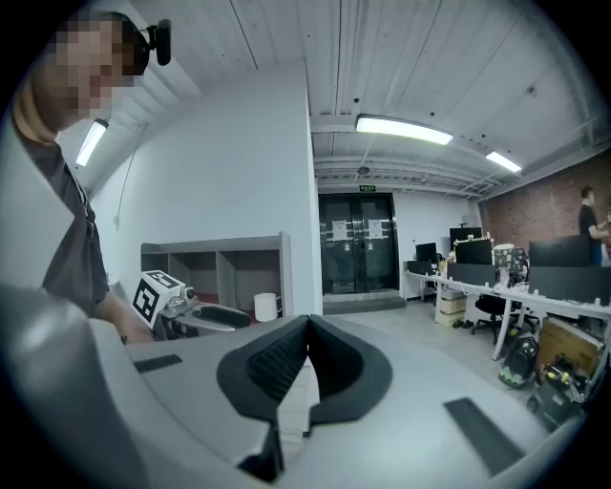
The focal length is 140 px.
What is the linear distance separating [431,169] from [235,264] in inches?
135.13

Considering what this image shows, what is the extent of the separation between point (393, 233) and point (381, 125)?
265.7cm

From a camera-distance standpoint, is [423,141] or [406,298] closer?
[423,141]

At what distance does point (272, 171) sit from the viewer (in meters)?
0.638

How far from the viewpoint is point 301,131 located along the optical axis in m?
0.645

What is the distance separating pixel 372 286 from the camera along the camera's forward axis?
3.171 m

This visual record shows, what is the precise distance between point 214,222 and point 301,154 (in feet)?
1.789

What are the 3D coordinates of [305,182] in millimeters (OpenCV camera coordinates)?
(-9, -276, 621)

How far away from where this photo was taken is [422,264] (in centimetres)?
227.0

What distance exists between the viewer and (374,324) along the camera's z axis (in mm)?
2183

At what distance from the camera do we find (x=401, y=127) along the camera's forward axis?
1.052m

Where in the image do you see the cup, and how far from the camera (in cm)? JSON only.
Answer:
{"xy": [263, 307], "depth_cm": 47.8}

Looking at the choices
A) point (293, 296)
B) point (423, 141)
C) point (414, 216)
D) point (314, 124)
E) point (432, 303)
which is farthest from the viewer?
point (414, 216)

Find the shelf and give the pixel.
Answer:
(215, 273)

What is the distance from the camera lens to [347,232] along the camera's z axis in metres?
3.310

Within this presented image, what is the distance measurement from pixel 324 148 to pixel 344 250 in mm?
2169

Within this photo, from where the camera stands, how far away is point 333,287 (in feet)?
10.686

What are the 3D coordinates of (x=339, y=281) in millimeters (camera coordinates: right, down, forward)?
(729, 864, 3254)

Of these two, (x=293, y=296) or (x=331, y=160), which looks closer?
(x=293, y=296)
